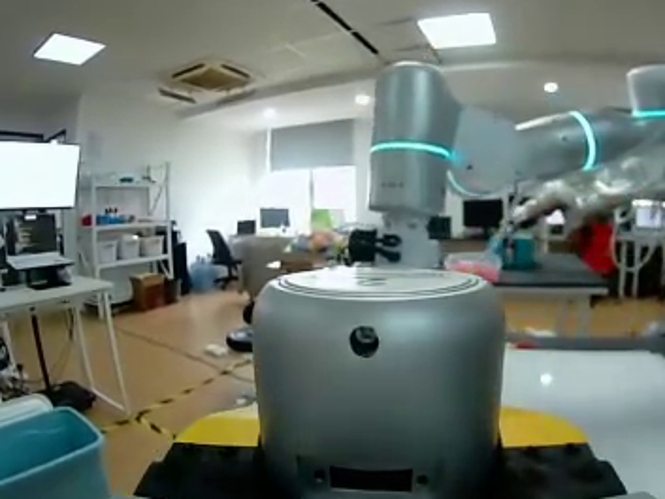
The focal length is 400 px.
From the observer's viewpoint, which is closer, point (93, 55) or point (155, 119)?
point (93, 55)

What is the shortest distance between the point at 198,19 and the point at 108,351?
272.1cm

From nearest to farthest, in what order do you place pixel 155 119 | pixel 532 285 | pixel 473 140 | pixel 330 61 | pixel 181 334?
pixel 473 140
pixel 532 285
pixel 181 334
pixel 330 61
pixel 155 119

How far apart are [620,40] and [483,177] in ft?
11.624

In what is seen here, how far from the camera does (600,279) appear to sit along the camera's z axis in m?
1.454

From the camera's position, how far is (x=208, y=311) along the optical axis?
4189 mm

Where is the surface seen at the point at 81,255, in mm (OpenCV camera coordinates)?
(-2960, 86, 4024)

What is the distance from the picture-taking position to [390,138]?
0.450m

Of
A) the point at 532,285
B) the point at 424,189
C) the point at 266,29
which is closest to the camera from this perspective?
the point at 424,189

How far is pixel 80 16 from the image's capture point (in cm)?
224.9

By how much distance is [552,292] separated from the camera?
1.442 meters

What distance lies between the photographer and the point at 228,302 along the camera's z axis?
4672 mm

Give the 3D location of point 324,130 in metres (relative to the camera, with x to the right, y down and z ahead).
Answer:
(-0.127, -1.621, 5.314)

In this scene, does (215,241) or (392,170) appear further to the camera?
(215,241)

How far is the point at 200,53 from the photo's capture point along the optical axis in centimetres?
338.8

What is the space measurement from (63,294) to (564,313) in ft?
9.905

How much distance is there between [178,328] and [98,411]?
1682 mm

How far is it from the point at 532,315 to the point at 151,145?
4.922 metres

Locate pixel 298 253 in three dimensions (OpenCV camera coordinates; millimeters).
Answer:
(-210, 24, 2458)

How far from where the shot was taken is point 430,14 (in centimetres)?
271.1

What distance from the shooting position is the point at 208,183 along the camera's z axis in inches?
220.19

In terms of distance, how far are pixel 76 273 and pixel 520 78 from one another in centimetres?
555.8
